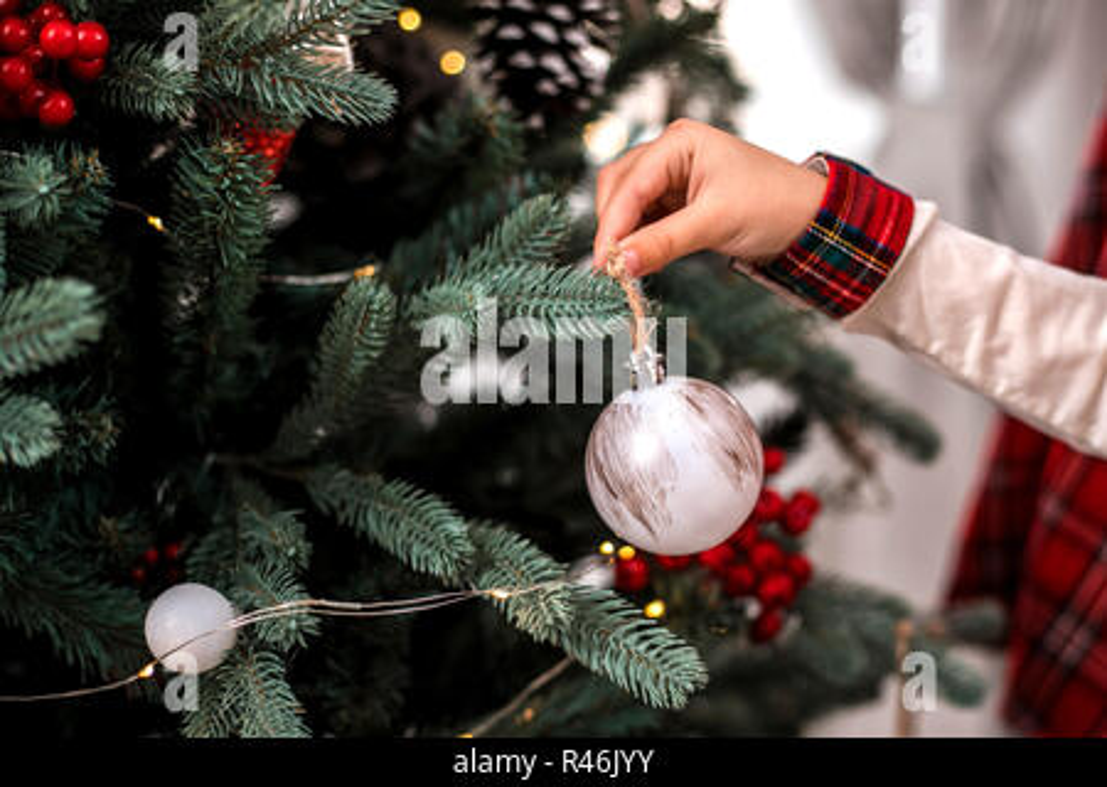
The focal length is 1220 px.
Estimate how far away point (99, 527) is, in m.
0.549
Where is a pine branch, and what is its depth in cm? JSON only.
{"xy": [212, 264], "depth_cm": 55.0}
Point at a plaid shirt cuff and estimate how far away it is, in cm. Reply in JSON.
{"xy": [845, 242], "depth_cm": 61.1}
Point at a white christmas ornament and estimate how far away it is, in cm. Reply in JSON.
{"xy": [675, 463], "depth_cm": 50.8}
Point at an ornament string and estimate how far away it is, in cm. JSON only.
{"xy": [638, 320], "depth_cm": 52.4}
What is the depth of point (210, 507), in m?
0.609
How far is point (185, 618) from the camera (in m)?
0.507
